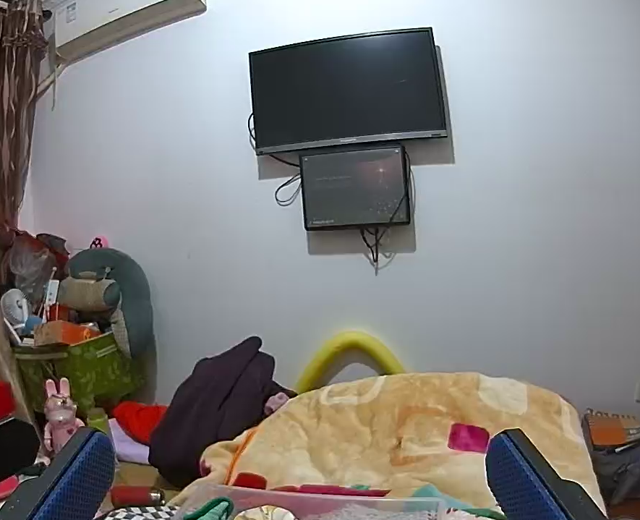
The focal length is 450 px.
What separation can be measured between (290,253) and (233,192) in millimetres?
353

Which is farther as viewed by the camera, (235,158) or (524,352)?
(235,158)

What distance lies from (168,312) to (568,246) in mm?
1710

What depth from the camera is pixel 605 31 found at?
4.579ft

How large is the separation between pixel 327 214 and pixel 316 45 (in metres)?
0.676

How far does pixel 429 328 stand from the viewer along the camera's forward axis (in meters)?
1.684

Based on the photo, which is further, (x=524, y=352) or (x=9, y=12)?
(x=9, y=12)

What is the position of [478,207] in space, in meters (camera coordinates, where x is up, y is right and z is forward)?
(0.204, 0.591, 1.601)

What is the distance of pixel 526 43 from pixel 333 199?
1018mm

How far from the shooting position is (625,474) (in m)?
1.139

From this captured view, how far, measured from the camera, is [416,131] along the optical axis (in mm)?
1559

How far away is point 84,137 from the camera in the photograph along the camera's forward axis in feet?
6.483

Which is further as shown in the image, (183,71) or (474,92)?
(183,71)

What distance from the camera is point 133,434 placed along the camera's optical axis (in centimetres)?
118.0

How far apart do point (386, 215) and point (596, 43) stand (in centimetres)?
117.6

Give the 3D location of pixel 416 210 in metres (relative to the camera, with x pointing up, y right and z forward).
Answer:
(0.191, 0.361, 1.657)

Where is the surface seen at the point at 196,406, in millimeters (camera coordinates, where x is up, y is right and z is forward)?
(-356, -303, 1025)

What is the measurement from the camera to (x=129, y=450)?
44.31 inches

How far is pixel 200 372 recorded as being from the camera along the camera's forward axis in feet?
3.875

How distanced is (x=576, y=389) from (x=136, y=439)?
1650 mm

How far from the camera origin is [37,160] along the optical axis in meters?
2.063
